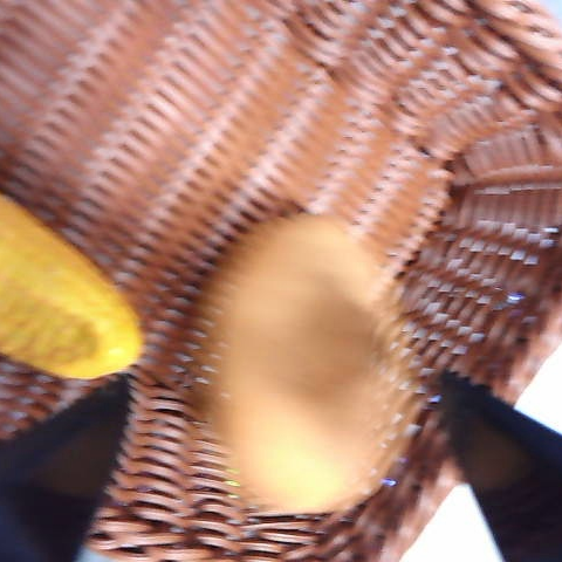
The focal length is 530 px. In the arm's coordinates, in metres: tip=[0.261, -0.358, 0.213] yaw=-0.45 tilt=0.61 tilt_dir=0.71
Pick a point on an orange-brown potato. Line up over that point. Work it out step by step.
Orange-brown potato: pixel (307, 363)
Going straight down, the gripper lands at: (242, 388)
Error right in the image ≈ 0.025 m
Error up in the image ≈ 0.009 m
Image right, in the arm's axes = (cos(yaw), sin(yaw)) = (cos(-0.45), sin(-0.45)) = (0.900, -0.435)
Image up, in the arm's axes = (-sin(yaw), cos(yaw)) = (0.435, 0.900)
Move = error right * image right + error up * image up = 0.025 * (0.900, -0.435) + 0.009 * (0.435, 0.900) = (0.026, -0.003) m
Target = tip + move = (0.261, -0.358) + (0.026, -0.003) = (0.287, -0.361) m
Length of the move = sqrt(0.026^2 + (-0.003)^2) = 0.026 m
Lined up already (within 0.02 m)? 0.026 >= 0.02, so no
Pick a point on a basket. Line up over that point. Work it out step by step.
Basket: pixel (487, 176)
Going straight down, the gripper lands at: (242, 388)
Error right in the image ≈ 0.107 m
Error up in the image ≈ 0.089 m
Image right, in the arm's axes = (cos(yaw), sin(yaw)) = (cos(-0.45), sin(-0.45)) = (0.900, -0.435)
Image up, in the arm's axes = (-sin(yaw), cos(yaw)) = (0.435, 0.900)
Move = error right * image right + error up * image up = 0.107 * (0.900, -0.435) + 0.089 * (0.435, 0.900) = (0.135, 0.034) m
Target = tip + move = (0.261, -0.358) + (0.135, 0.034) = (0.396, -0.324) m
Length of the move = sqrt(0.135^2 + 0.034^2) = 0.139 m
Lined up already (within 0.02 m)? 0.139 >= 0.02, so no
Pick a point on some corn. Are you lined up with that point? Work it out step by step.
Corn: pixel (8, 268)
Going straight down, the gripper lands at: (242, 388)
Error right in the image ≈ -0.074 m
Error up in the image ≈ 0.035 m
Image right, in the arm's axes = (cos(yaw), sin(yaw)) = (cos(-0.45), sin(-0.45)) = (0.900, -0.435)
Image up, in the arm's axes = (-sin(yaw), cos(yaw)) = (0.435, 0.900)
Move = error right * image right + error up * image up = -0.074 * (0.900, -0.435) + 0.035 * (0.435, 0.900) = (-0.051, 0.064) m
Target = tip + move = (0.261, -0.358) + (-0.051, 0.064) = (0.210, -0.294) m
Length of the move = sqrt((-0.051)^2 + 0.064^2) = 0.082 m
Lined up (within 0.02 m)? 0.082 >= 0.02, so no
